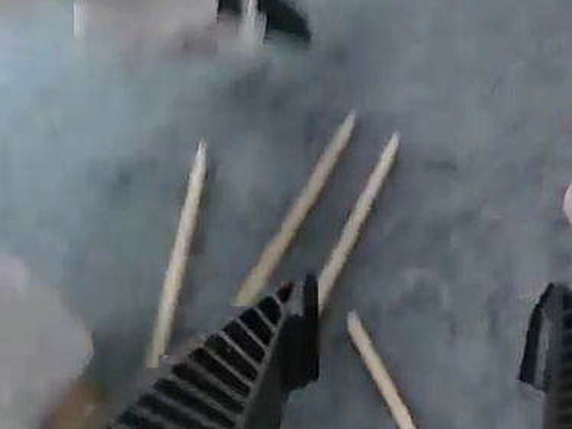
As far as I can tell, point 440,106 is thirty-eight centimetres from the camera.
As far as I can tell, point 192,163 is thirty-nine centimetres from the camera.
As far as I can tell, point 66,237 is thirty-eight centimetres from the camera.
As far as I can tell, point 312,93 is thirty-nine centimetres from the camera.
As far as I can tell, point 549,154 is thirty-six centimetres from the camera.
As far as I can tell, point 0,43 is forty-five centimetres from the camera.
